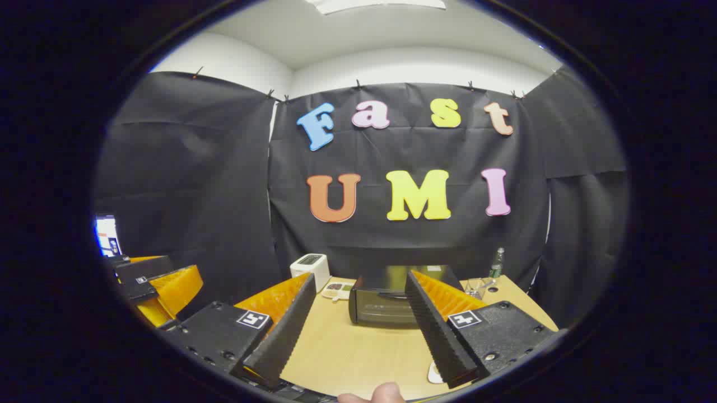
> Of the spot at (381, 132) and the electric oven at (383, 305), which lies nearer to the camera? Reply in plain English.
Between the spot at (381, 132) and the electric oven at (383, 305), the one closer to the camera is the electric oven at (383, 305).
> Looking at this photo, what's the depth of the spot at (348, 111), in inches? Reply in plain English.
The distance between the lens and the spot at (348, 111) is 41.3 in.
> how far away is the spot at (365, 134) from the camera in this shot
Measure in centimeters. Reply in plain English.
The spot at (365, 134) has a depth from the camera of 103.0 cm.
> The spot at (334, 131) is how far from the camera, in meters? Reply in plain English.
The z-distance from the camera to the spot at (334, 131) is 1.067 m.
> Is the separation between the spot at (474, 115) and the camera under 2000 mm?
yes
